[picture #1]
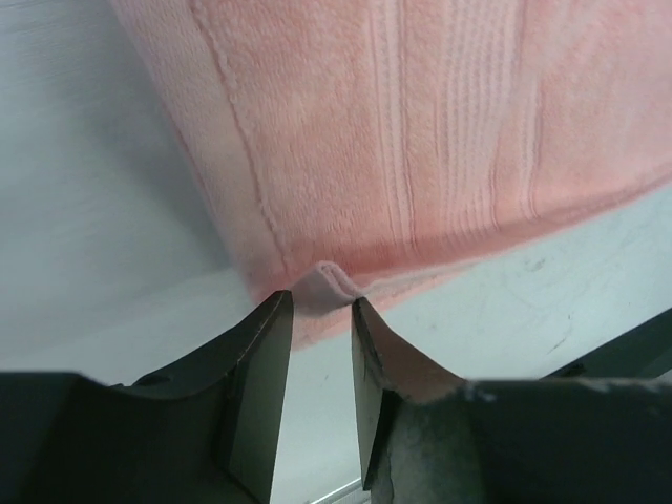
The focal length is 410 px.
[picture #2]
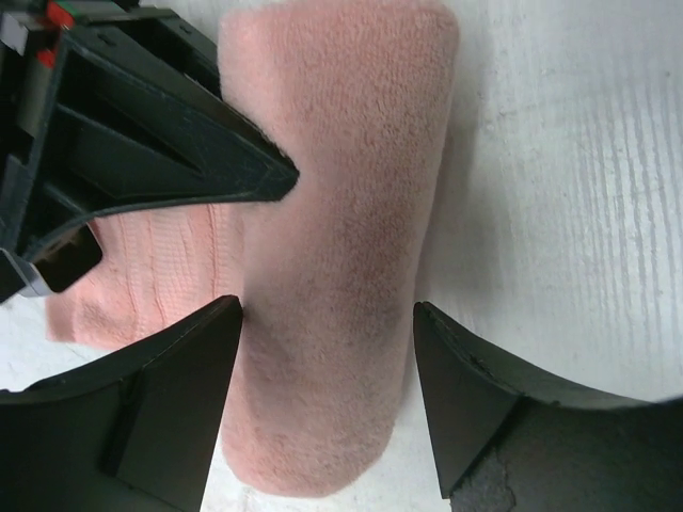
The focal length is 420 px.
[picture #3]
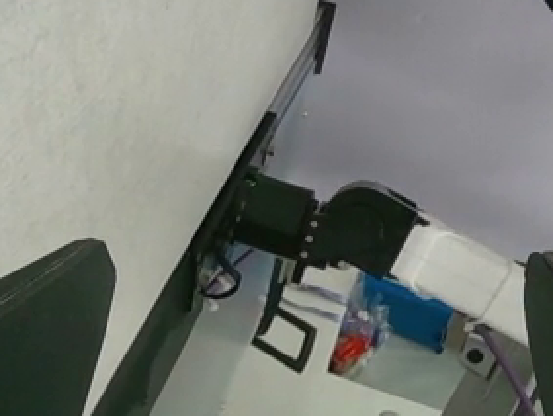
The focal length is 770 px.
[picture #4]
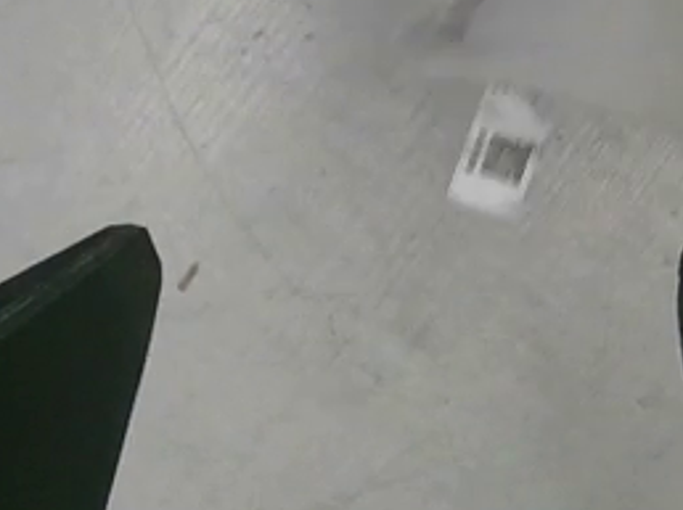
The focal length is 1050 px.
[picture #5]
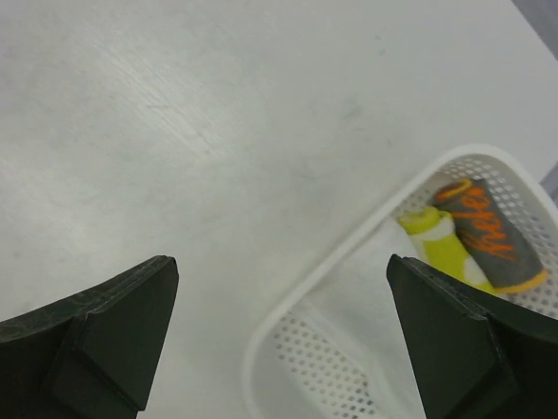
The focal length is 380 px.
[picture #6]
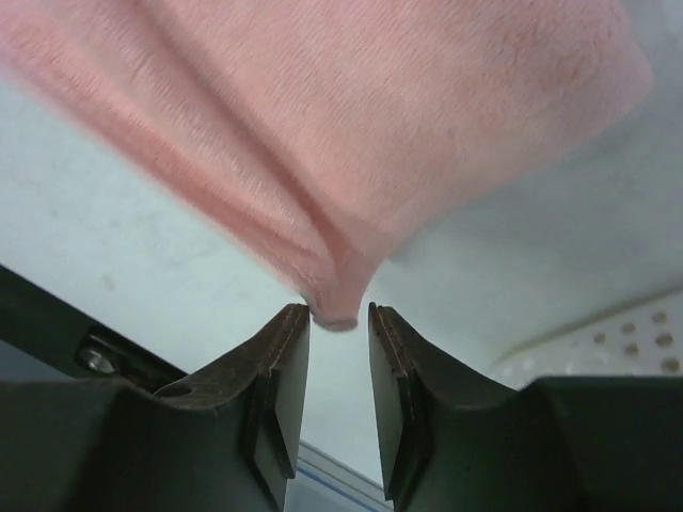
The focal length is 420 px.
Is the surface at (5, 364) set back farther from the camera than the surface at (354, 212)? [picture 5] no
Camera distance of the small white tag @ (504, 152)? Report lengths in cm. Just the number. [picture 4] 35
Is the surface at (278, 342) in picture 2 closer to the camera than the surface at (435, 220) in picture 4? yes
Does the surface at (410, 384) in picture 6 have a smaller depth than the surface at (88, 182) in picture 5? yes
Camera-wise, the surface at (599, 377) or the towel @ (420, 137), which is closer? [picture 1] towel @ (420, 137)
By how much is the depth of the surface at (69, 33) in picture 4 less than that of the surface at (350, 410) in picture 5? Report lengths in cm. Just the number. 7
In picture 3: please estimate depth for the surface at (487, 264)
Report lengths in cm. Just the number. 60
